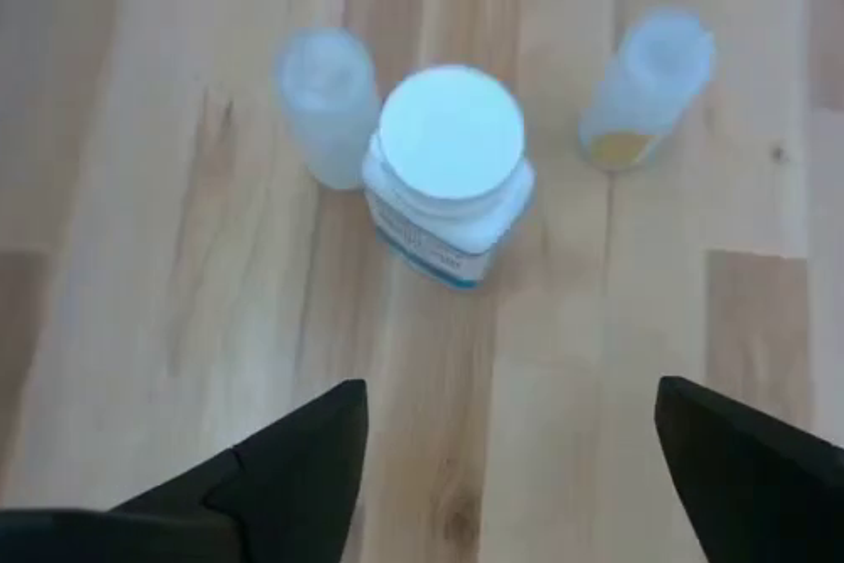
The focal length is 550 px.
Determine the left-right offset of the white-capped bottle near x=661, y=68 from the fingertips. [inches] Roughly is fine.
right 2 inches
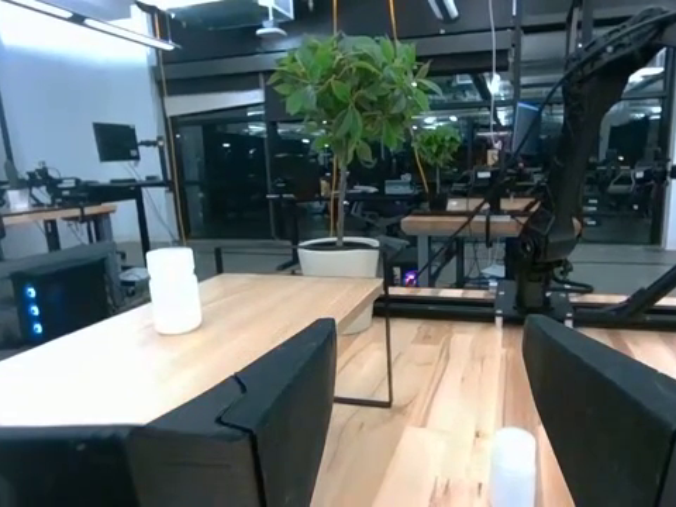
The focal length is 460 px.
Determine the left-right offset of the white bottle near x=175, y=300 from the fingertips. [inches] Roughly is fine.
left 7 inches
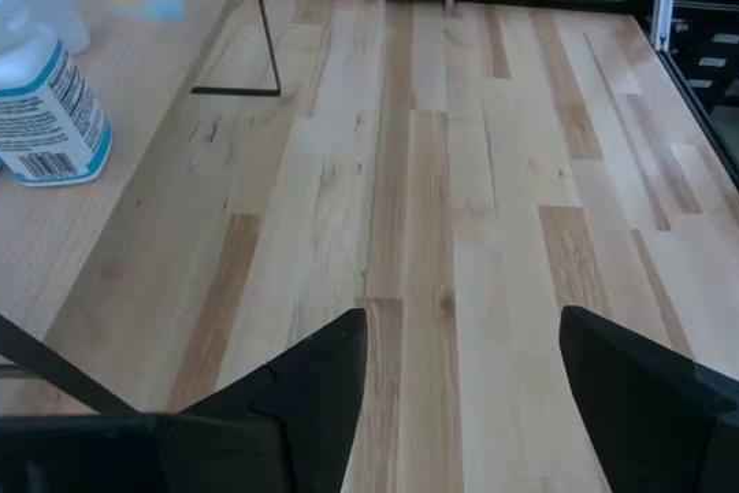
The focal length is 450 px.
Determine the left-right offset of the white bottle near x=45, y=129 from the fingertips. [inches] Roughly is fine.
left 7 inches
